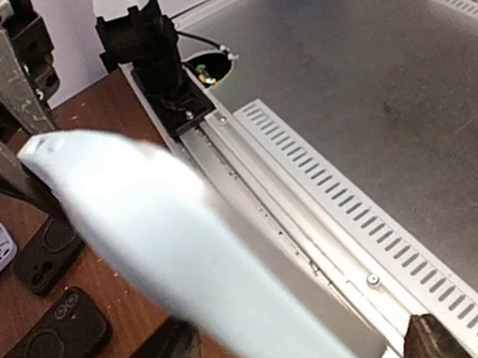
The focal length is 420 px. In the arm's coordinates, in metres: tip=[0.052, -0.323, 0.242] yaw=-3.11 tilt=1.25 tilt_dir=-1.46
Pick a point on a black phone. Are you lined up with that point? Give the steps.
Black phone: pixel (73, 330)
Where the gripper would land if lowered vertically: (303, 336)
Offset right in the picture ≈ -0.271 m
Offset up in the picture ≈ 0.066 m
Picture right, in the arm's axes = (cos(yaw), sin(yaw)) = (cos(-3.11), sin(-3.11)) = (-1.000, -0.032)
Picture up, in the arm's axes = (-sin(yaw), cos(yaw)) = (0.032, -1.000)
Move = offset right × picture right + offset up × picture up = -0.271 × (-1.000, -0.032) + 0.066 × (0.032, -1.000) = (0.273, -0.057) m
Target = tip + move = (0.052, -0.323) + (0.273, -0.057) = (0.325, -0.380) m
Length of the move = √(0.273² + (-0.057)²) = 0.279 m
Lined up (within 0.02 m)? 0.279 ≥ 0.02, so no
